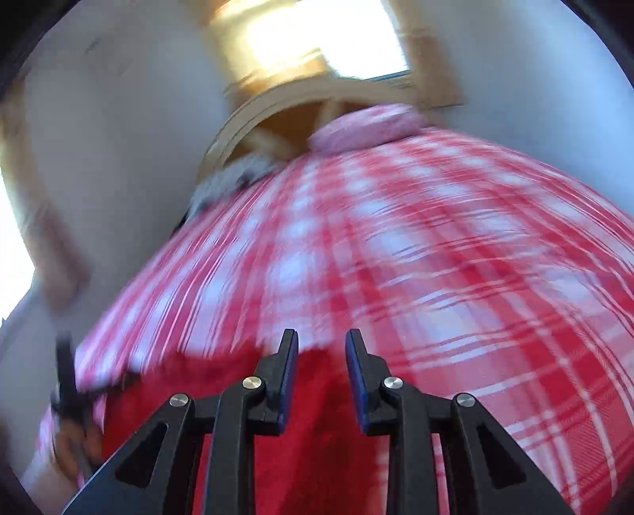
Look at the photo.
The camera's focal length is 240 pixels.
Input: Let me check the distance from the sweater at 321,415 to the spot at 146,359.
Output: about 13.7 inches
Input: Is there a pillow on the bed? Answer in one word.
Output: Yes
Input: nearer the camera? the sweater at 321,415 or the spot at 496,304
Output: the sweater at 321,415
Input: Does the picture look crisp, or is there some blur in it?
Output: There is noticeable blur
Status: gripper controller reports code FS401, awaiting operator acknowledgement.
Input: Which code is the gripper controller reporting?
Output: FS401
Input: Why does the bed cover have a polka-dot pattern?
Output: It's plaid, not polka-dot
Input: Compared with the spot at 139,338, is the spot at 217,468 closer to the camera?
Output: yep
